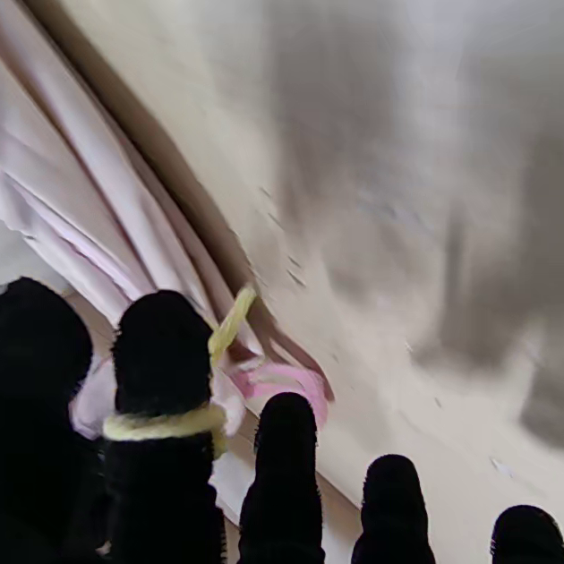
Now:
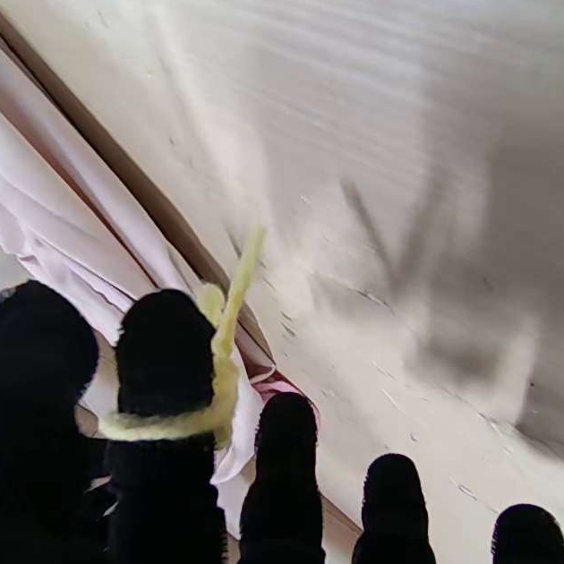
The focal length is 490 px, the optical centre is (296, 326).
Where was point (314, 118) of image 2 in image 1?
out of view
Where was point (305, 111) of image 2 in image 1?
out of view
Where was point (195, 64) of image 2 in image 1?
out of view
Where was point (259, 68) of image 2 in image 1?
out of view
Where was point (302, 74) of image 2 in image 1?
out of view
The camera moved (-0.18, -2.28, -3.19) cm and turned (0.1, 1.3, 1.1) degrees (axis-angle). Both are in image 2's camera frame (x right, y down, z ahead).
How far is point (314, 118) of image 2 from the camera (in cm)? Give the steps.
Same point in image 1: out of view, so can't triangulate
Estimated depth ≈ 12.8 cm
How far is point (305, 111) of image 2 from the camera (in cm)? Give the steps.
Same point in image 1: out of view, so can't triangulate
Estimated depth ≈ 12.9 cm
